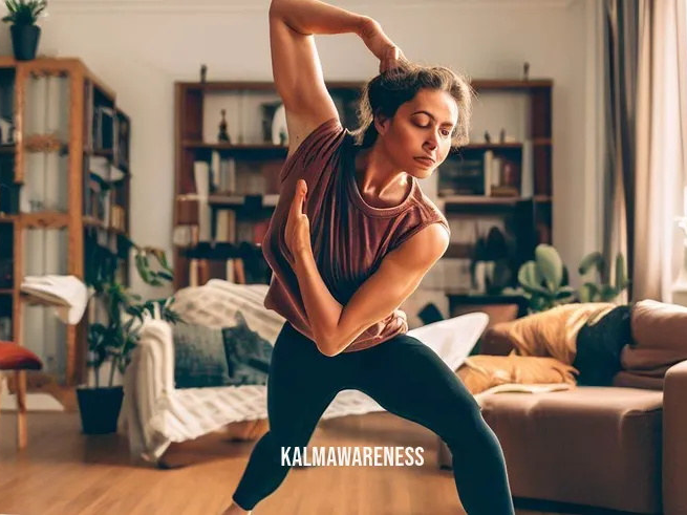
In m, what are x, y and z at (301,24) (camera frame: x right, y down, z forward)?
(-0.06, -0.34, 1.27)

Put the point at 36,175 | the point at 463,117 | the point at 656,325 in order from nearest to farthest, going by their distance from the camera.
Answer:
the point at 463,117
the point at 656,325
the point at 36,175

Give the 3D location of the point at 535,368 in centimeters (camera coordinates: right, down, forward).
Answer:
(78, 45, 351)

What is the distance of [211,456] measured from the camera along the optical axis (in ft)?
13.1

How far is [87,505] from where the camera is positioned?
3.08 metres

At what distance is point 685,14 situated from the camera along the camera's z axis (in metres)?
4.16

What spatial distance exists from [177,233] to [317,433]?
221cm

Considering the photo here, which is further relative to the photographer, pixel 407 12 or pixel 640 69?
pixel 407 12

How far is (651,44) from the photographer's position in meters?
4.53

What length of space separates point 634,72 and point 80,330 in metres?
3.71

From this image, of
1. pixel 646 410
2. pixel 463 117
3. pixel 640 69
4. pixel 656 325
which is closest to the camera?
pixel 463 117

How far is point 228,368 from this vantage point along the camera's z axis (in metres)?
4.05

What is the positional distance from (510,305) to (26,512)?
10.7 ft

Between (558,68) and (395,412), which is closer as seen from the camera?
(395,412)

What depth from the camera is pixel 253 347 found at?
4.14 meters

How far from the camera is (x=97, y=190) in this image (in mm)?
5714

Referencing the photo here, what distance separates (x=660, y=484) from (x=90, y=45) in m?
5.01

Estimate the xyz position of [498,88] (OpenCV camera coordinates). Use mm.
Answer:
(1096, -1193, 6066)

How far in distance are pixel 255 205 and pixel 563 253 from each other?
7.26ft

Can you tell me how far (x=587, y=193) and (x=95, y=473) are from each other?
12.1 feet

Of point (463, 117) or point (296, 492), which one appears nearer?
point (463, 117)

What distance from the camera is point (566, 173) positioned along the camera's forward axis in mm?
6096

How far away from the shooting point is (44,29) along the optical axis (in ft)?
20.5
